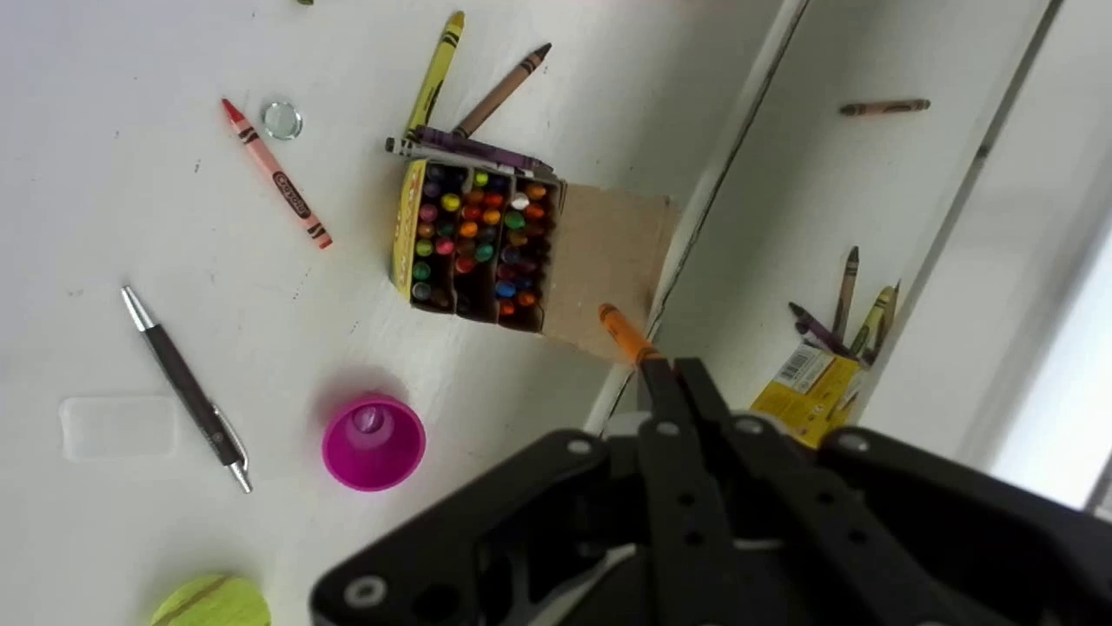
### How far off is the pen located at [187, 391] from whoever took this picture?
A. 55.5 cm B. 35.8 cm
B

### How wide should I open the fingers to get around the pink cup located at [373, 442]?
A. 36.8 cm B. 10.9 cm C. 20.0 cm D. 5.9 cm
D

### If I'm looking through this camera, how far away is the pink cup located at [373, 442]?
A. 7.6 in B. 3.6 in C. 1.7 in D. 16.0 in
D

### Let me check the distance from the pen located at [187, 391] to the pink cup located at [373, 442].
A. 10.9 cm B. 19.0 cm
A

